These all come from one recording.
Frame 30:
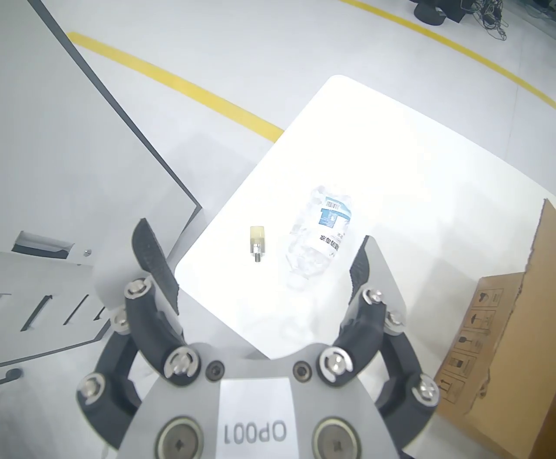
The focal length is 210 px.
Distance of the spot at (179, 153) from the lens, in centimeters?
114.0
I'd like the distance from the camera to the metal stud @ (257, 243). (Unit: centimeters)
34.5
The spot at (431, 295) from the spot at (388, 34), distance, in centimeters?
200.0
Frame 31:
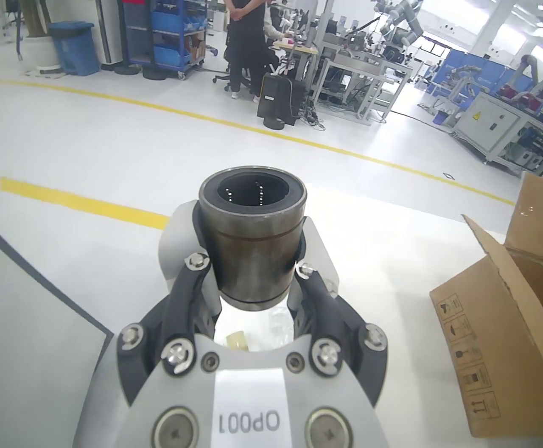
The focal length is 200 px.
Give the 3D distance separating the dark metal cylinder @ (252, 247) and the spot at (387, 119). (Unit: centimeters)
462.6
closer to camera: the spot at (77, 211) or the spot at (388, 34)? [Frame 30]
spot at (77, 211)
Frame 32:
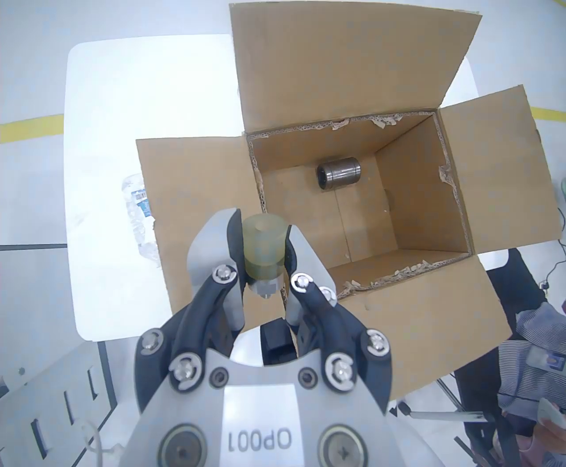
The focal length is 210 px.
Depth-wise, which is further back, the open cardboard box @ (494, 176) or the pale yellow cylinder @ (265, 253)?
open cardboard box
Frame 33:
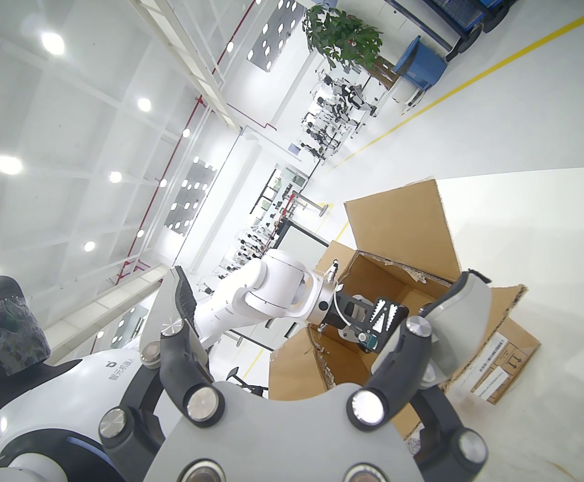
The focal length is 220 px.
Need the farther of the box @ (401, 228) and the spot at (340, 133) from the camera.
spot at (340, 133)
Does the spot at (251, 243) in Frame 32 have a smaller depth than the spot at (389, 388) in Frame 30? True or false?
false
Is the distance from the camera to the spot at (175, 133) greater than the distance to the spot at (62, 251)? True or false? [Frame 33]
true
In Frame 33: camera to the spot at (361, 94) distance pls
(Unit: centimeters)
421.0
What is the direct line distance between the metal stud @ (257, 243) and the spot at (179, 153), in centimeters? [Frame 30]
101.4
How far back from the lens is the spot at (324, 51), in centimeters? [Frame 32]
21.2
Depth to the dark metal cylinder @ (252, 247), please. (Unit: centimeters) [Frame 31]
8.9
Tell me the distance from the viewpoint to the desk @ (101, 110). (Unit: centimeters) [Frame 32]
38.9
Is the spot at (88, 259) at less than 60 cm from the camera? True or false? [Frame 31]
false
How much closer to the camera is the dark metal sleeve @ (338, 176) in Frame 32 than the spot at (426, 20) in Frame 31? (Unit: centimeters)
370.4
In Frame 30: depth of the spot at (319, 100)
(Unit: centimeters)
46.4
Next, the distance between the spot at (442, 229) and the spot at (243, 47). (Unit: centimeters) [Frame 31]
293.5
